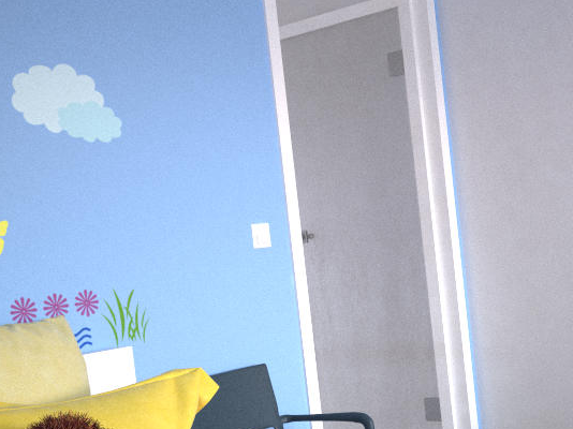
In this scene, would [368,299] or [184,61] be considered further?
[368,299]

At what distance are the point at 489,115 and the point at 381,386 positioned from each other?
50.8 inches

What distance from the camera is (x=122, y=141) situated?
283cm

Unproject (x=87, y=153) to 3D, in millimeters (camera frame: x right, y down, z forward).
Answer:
(-555, -167, 2738)

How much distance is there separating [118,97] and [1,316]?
2.43ft

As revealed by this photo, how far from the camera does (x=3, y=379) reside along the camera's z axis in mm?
2070

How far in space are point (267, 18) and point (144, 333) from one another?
1.19 meters

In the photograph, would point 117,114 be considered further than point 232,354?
No

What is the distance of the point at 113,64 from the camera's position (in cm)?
284

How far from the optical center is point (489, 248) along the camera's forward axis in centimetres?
396

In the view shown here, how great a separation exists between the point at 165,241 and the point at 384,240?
151 cm

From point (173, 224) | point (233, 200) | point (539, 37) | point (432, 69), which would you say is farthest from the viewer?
point (432, 69)

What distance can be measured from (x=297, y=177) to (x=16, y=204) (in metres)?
2.08

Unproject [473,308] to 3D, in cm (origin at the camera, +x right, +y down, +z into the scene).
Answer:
(81, 40, 403)

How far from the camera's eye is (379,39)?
4.17 metres

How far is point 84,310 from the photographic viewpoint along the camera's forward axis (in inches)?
105

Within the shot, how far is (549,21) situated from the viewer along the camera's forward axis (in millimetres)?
3737

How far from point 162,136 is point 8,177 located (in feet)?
1.77

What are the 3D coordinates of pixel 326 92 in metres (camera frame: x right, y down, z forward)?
(0.19, -0.55, 4.36)

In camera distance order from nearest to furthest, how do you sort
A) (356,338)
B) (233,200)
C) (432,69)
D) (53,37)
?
1. (53,37)
2. (233,200)
3. (432,69)
4. (356,338)

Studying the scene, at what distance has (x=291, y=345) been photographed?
127 inches

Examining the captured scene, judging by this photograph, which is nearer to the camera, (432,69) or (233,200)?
(233,200)

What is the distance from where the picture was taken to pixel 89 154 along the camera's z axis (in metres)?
2.74
